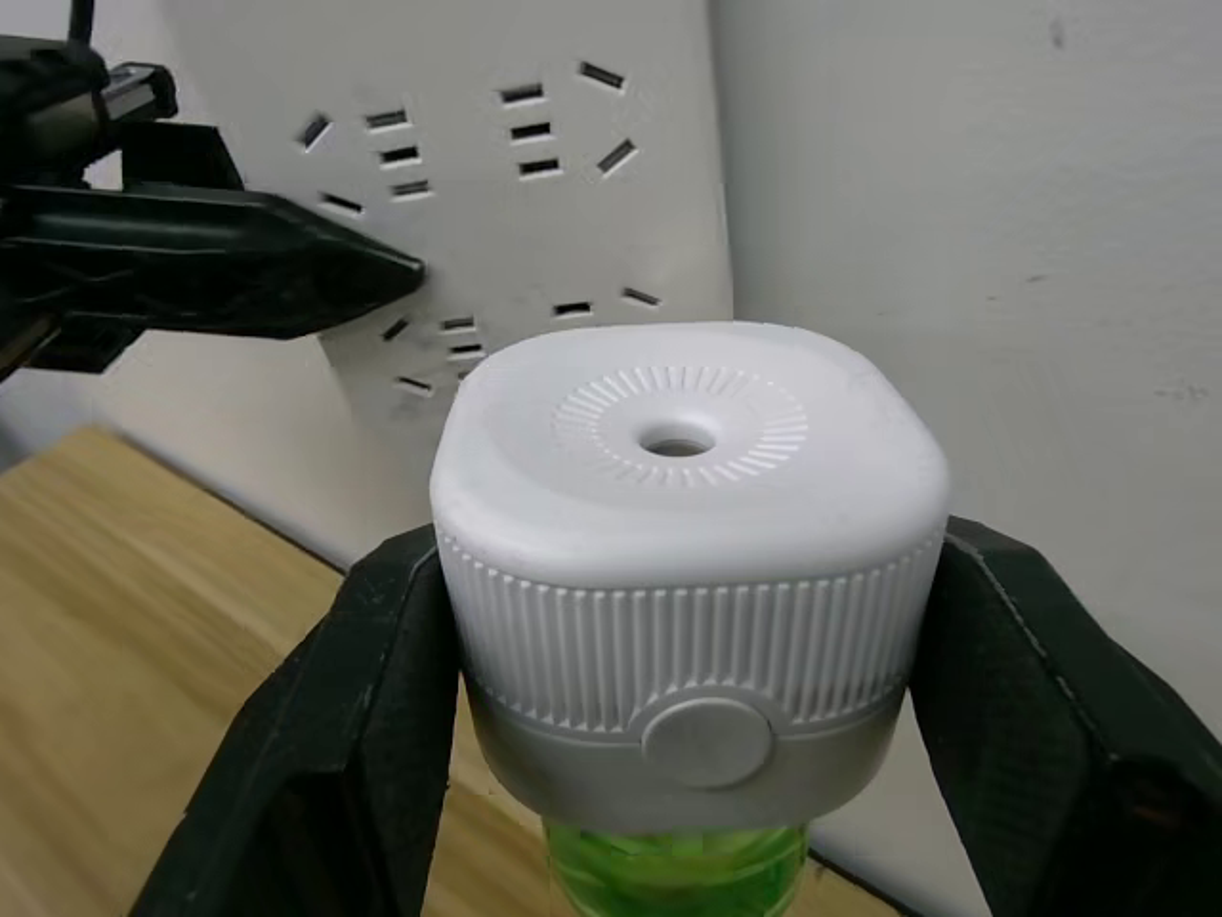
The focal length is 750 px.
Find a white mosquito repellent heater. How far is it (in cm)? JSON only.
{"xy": [688, 478], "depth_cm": 7.7}
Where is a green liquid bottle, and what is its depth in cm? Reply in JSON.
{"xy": [676, 875], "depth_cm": 9.0}
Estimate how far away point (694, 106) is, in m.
0.14
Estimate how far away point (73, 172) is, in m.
0.16
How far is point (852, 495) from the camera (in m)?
0.07
